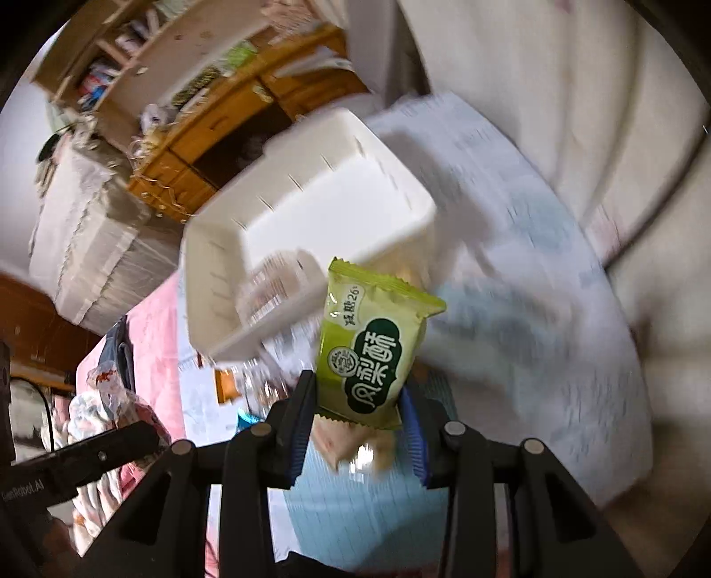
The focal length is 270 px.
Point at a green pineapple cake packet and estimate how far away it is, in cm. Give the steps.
Pixel: (373, 315)
Edge pixels: (344, 419), (391, 276)
Span in pixels = √((391 - 344)² + (419 - 276)²) = 151 px
Actual span ≈ 6.6 cm
Depth = focal length · actual span / span in pixels = 270 · 6.6 / 151 = 11.8 cm
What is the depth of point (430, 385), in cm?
27.7
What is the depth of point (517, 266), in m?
0.273
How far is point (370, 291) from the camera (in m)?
0.112
